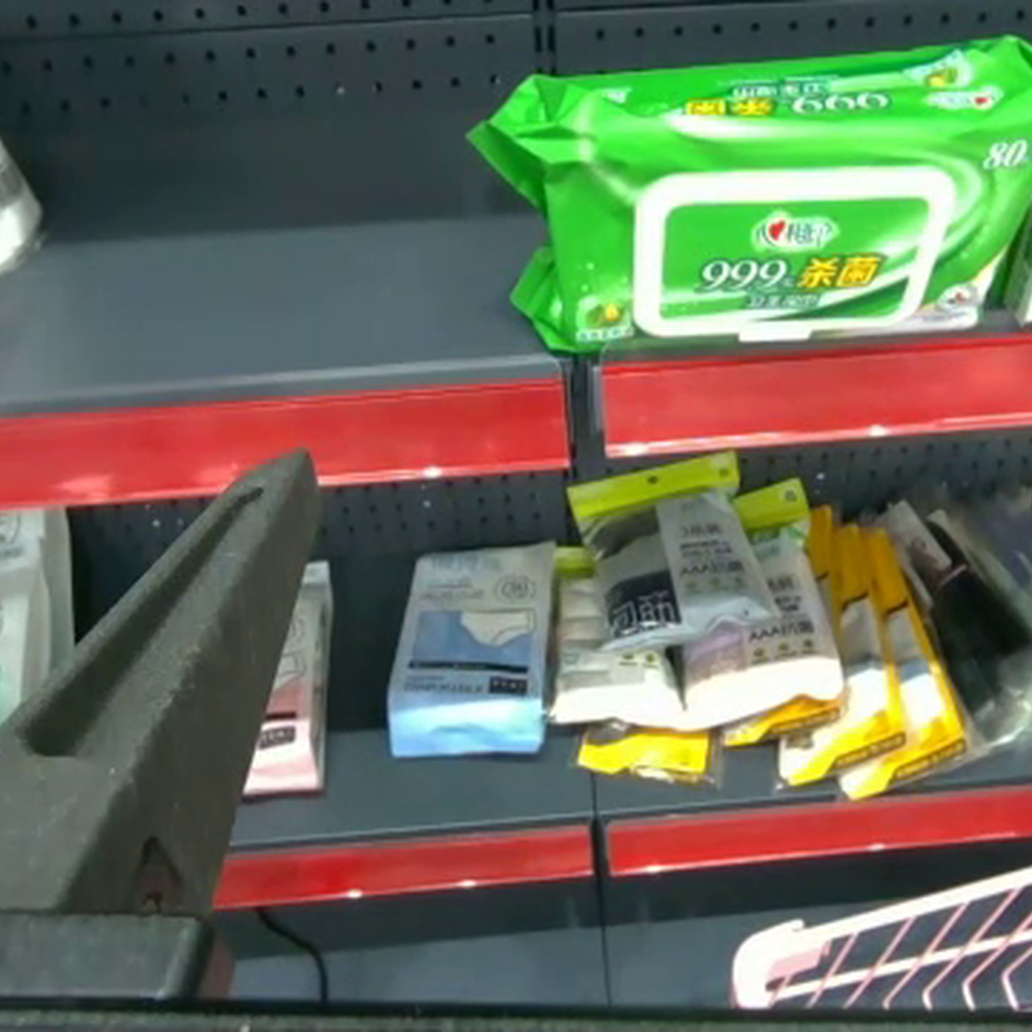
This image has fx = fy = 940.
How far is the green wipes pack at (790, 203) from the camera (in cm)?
34.5
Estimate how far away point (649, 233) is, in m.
0.33
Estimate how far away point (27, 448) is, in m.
0.39
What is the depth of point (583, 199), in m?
0.33
